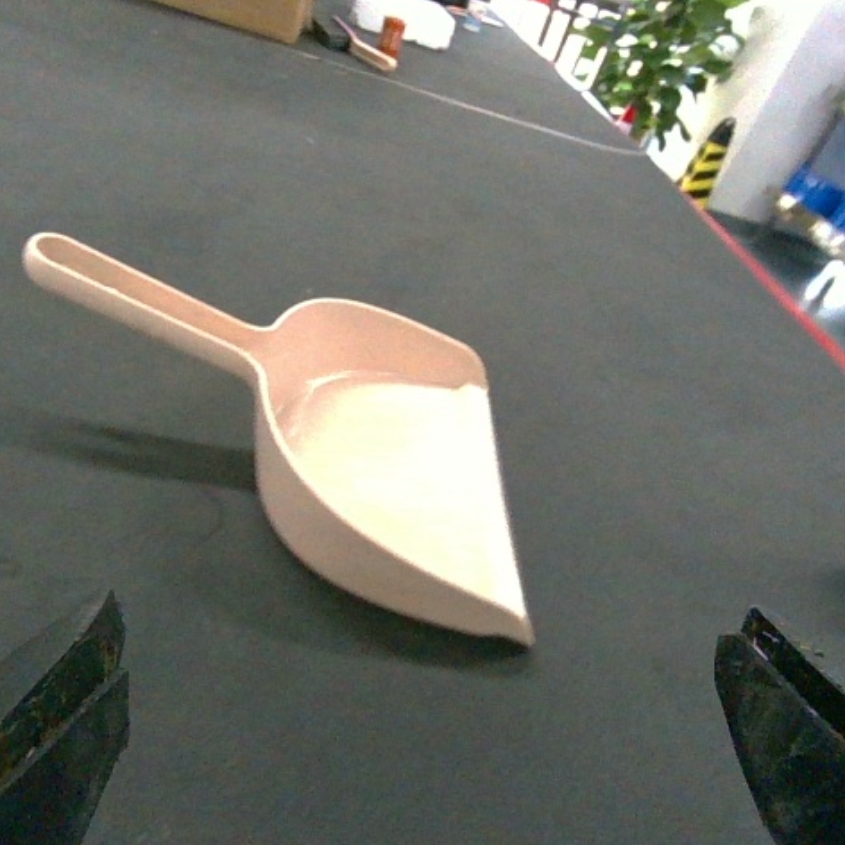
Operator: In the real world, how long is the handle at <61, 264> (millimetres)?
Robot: I'd guess 120 millimetres.
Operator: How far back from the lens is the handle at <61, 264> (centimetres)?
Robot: It's about 36.6 centimetres away.
